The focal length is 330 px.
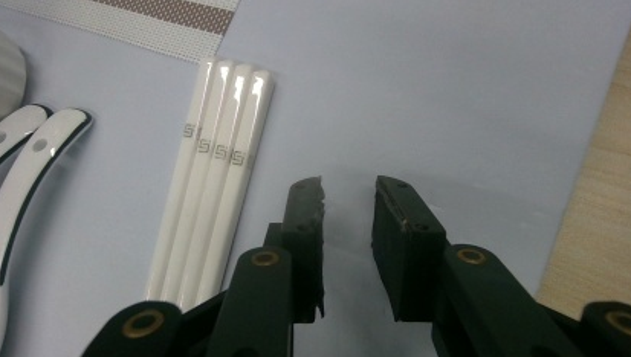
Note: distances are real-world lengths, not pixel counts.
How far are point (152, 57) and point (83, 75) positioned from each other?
3.5 centimetres

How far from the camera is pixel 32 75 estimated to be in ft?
0.51

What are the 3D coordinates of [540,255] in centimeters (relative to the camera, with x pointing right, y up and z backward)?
(6.8, -2.3, -9.9)

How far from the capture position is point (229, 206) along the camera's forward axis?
11.6cm

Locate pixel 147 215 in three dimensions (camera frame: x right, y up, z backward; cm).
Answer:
(-6.6, -1.5, -12.9)

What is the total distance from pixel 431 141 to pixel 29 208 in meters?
0.15

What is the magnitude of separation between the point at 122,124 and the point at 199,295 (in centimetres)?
8.0

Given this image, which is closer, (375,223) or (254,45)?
(375,223)

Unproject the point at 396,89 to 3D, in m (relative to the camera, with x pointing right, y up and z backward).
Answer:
(0.029, 0.032, -0.118)

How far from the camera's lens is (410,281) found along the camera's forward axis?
0.07 meters

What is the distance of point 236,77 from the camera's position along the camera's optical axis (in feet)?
0.41

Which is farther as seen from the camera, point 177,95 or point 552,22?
point 177,95

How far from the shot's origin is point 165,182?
130 millimetres

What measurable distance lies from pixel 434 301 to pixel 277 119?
0.269ft

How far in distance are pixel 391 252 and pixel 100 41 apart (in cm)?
15.9

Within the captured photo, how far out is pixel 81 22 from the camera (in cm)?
15.6

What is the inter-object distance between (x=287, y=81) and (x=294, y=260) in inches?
3.03

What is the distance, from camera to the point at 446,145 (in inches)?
4.35

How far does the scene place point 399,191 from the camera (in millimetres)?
85

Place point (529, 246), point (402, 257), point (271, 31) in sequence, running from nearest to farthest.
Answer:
point (402, 257) < point (529, 246) < point (271, 31)

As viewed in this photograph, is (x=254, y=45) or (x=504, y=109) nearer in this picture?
(x=504, y=109)

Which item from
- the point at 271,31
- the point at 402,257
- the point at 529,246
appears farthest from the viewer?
the point at 271,31

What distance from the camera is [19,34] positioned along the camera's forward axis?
0.533 feet
